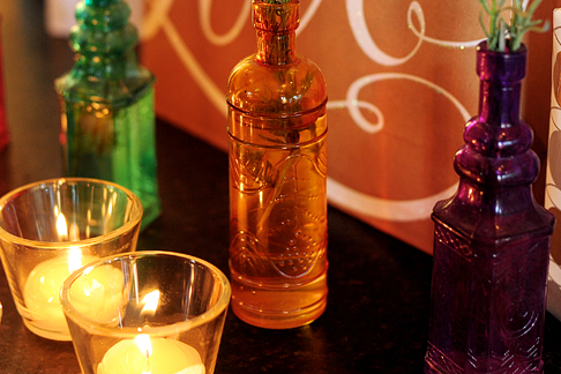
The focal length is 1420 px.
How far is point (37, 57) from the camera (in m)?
0.857
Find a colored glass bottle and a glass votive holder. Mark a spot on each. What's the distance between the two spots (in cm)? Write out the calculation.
Colored glass bottle: pixel (278, 177), depth ≈ 57.4 cm
Glass votive holder: pixel (59, 240), depth ≈ 60.6 cm
Offset across the image ≈ 9.8 cm
Depth offset = 60.6 - 57.4 = 3.2 cm
Distance = √(offset across the image² + depth offset²) = √(9.8² + 3.2²) = 10.3 cm
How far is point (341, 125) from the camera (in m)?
0.660
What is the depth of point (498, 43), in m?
0.523
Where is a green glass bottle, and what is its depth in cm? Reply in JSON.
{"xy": [107, 89], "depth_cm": 64.7}
